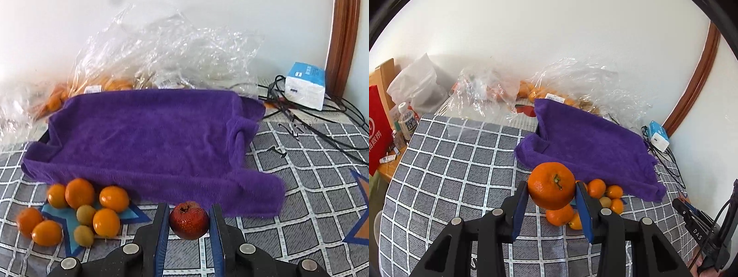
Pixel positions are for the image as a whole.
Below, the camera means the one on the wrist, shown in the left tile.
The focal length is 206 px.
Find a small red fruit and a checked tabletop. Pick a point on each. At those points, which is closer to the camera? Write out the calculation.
Small red fruit: pixel (188, 220), depth ≈ 10.6 cm
Checked tabletop: pixel (301, 184), depth ≈ 22.4 cm
Compare the depths: 10.6 < 22.4
Closer to the camera: small red fruit
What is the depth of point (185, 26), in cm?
39.1
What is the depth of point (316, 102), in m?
0.356
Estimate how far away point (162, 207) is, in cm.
11.0
